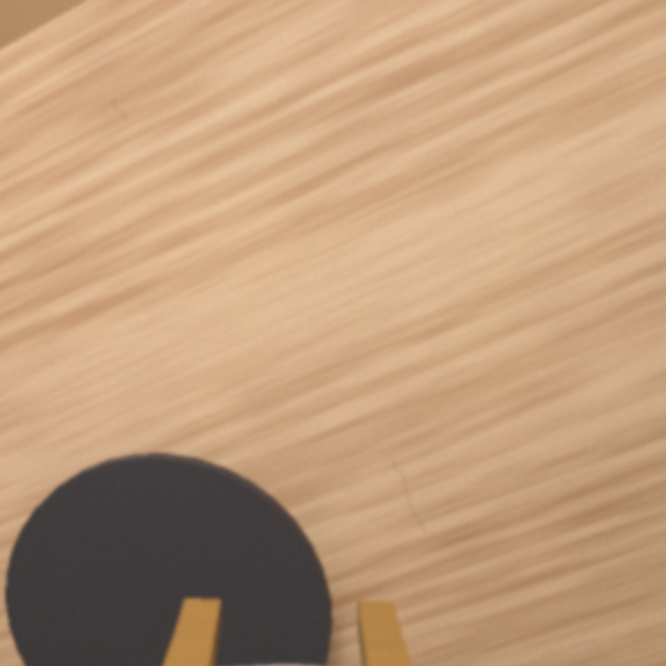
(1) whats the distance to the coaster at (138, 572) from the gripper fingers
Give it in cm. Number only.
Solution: 7.8
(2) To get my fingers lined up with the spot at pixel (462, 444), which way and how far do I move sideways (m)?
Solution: right by 0.042
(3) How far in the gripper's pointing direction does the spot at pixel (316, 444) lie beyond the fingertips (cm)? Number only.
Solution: 6.0
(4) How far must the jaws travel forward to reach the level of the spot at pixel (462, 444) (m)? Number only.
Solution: 0.055
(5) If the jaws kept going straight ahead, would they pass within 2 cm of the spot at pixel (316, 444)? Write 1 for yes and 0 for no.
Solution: 1
